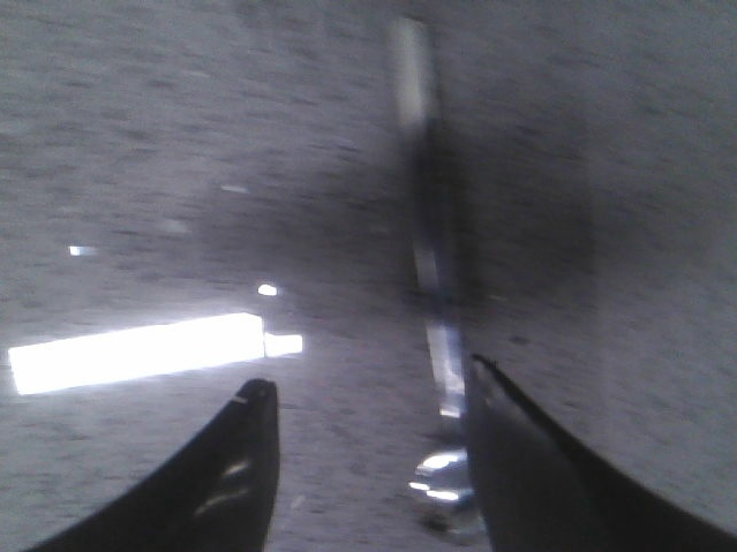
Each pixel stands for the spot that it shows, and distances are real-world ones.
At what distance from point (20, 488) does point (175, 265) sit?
0.09 meters

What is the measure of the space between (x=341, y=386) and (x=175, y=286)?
0.07 m

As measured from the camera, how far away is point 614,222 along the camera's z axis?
0.19 metres

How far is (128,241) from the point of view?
185mm

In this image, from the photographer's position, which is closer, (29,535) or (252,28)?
(252,28)

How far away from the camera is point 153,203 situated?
0.601 feet

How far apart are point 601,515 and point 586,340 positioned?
14.2 centimetres

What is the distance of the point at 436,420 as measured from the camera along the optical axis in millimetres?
202

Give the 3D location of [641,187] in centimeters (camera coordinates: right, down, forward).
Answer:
(9.2, -3.0, 19.2)

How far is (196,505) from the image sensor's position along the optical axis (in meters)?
0.07

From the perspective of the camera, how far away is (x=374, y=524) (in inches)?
8.15

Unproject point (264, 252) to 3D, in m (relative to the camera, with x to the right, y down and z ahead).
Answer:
(-0.034, -0.008, 0.188)

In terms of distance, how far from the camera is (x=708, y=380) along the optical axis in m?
0.21

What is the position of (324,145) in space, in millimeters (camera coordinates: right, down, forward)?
(-14, -42, 184)

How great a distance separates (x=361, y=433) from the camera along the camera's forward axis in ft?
0.66

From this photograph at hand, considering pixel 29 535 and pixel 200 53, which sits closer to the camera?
pixel 200 53

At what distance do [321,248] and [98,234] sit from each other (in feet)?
0.23

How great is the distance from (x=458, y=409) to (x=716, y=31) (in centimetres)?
15.2

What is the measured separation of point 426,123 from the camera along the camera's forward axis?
18.4 cm

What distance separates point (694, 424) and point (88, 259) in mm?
218
